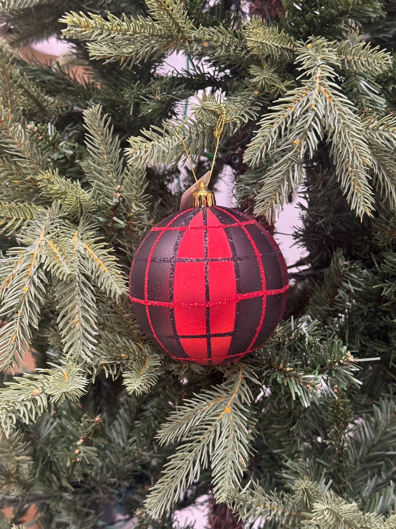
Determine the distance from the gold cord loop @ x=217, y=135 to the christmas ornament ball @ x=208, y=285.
roughly 83 millimeters
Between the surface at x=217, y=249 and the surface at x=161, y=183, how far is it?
roughly 119 millimeters
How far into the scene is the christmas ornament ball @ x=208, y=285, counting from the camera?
roughly 268 millimeters
